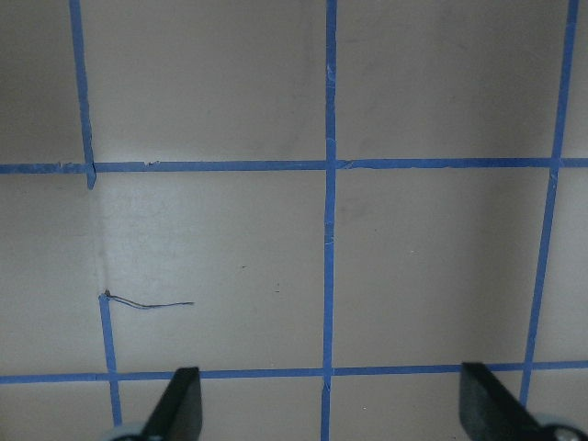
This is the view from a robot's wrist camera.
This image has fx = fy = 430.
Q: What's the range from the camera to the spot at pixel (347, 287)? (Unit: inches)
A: 18.8 inches.
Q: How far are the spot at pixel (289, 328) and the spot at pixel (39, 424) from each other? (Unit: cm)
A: 32.0 centimetres.
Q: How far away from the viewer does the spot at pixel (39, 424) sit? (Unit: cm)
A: 50.2 centimetres.
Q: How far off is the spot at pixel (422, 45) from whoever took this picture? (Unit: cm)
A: 42.1 centimetres.
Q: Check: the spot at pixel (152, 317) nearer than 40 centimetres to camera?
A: No.
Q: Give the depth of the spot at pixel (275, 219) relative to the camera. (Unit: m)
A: 0.456 metres.
